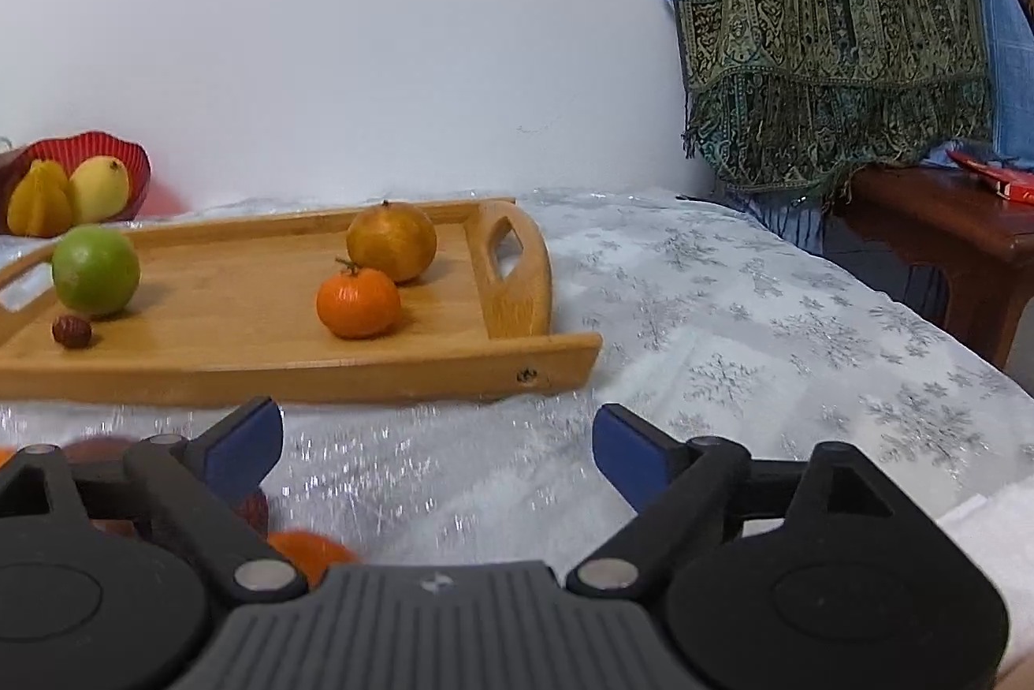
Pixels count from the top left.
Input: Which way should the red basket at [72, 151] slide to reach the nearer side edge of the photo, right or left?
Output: Left.
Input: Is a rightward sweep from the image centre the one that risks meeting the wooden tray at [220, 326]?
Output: No.
